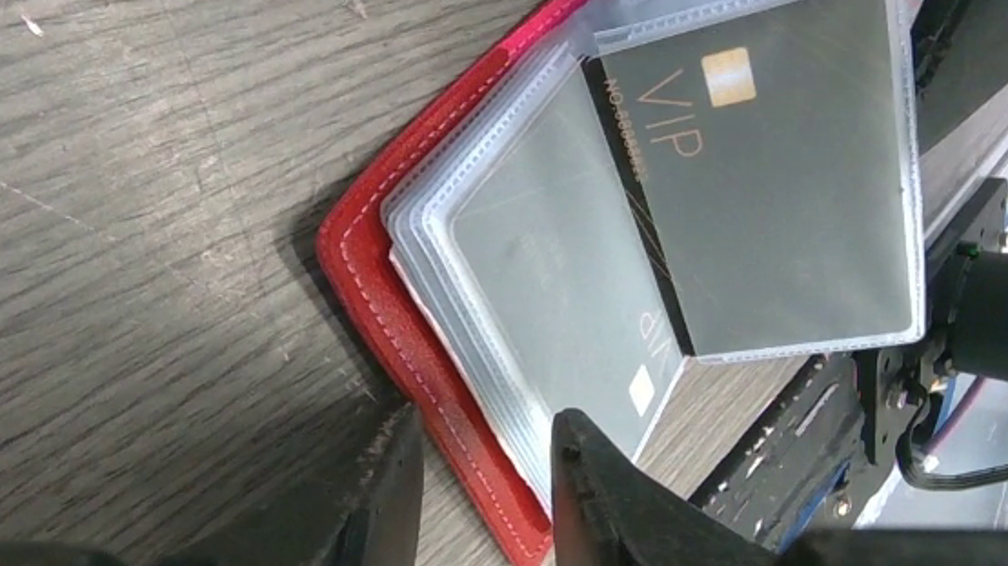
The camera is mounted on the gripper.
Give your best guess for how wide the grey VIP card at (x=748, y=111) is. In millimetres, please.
about 54 millimetres
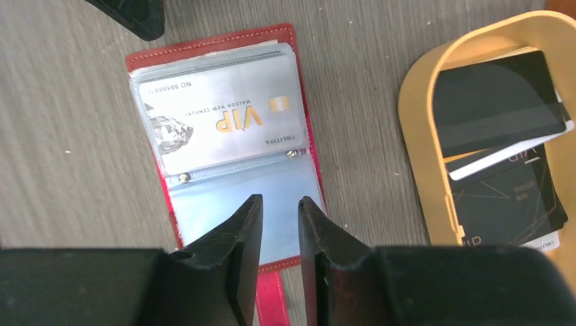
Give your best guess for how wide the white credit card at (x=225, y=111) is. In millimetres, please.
about 54 millimetres
